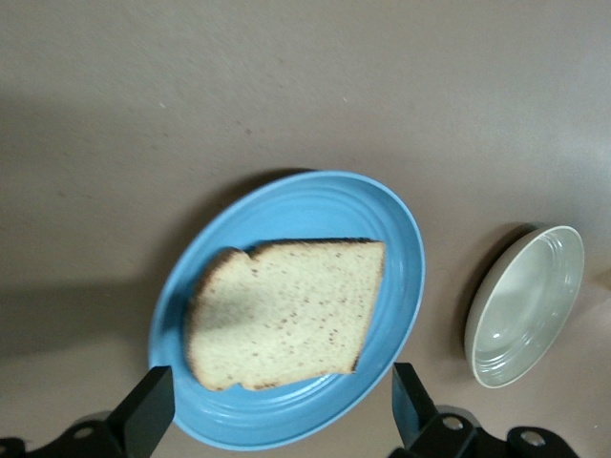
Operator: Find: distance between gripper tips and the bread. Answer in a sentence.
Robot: From the end effector fingertips to the bread it is 0.08 m.
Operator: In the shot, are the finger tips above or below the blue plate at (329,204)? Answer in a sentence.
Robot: In the shot, the finger tips are below the blue plate at (329,204).
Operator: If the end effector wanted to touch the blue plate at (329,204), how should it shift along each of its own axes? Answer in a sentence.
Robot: Reaching the blue plate means the fingers travel 0.02 m right, 0.07 m up and 0.09 m forward.
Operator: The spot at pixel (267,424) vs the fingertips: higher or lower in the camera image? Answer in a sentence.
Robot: The spot at pixel (267,424) is lower in the camera image.
